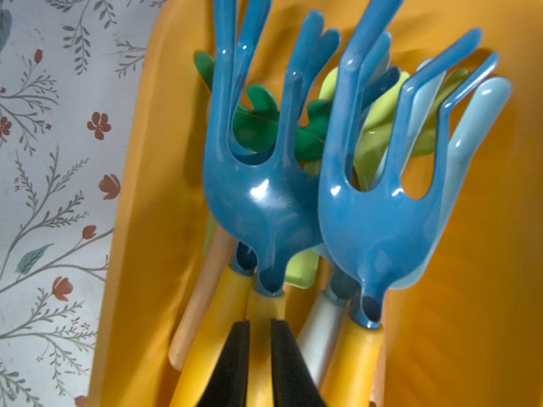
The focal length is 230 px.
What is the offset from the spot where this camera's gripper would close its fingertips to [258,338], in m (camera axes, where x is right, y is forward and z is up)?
(0.001, 0.004, -0.005)

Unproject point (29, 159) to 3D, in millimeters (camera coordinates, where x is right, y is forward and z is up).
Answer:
(-169, 147, 29)

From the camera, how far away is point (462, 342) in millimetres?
112

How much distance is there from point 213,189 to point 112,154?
97 millimetres

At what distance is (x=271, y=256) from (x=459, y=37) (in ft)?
0.40

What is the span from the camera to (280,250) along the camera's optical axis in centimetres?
10.4

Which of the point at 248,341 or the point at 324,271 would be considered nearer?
the point at 248,341

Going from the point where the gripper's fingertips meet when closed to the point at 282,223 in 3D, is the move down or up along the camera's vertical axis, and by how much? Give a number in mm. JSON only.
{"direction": "up", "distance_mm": 42}

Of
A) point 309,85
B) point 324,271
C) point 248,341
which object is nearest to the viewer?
point 248,341

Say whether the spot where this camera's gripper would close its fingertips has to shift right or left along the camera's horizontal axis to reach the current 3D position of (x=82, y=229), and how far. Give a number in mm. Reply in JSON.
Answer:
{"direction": "left", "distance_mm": 123}

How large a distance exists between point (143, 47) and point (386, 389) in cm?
25.5

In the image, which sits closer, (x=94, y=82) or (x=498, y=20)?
(x=498, y=20)

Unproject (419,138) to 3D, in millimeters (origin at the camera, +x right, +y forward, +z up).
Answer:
(78, 126, 32)

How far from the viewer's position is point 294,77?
100 millimetres

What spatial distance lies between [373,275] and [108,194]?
0.17 metres

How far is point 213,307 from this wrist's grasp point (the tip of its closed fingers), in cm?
2.7

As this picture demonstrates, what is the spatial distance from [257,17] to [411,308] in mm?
162

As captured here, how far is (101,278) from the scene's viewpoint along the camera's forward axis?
5.85 inches

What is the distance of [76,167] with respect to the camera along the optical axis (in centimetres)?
14.8

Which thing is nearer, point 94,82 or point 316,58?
point 316,58

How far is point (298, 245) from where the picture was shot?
0.10m

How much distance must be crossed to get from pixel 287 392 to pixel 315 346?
0.06 metres

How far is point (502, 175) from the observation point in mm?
107

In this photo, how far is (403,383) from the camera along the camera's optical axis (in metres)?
0.14

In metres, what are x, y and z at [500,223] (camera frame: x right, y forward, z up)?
(0.097, 0.105, -0.008)

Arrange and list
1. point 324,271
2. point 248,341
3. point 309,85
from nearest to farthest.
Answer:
1. point 248,341
2. point 309,85
3. point 324,271

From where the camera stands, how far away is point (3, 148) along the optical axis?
0.15 m
